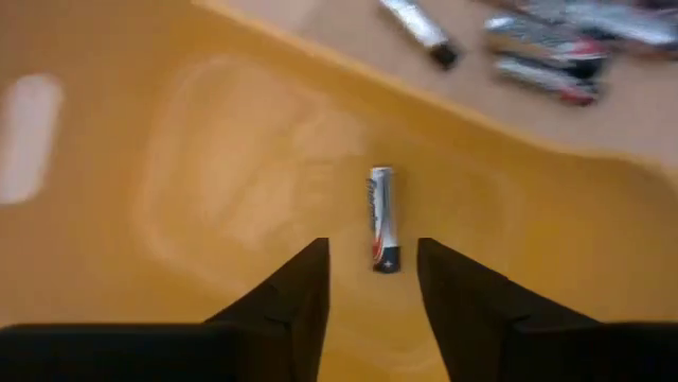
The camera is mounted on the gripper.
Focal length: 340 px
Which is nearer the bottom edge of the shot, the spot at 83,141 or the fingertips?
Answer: the fingertips
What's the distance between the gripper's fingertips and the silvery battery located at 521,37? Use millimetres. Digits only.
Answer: 113
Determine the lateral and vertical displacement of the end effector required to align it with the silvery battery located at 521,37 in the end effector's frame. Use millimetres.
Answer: right by 66 and up by 69
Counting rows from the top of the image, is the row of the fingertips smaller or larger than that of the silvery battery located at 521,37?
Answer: larger
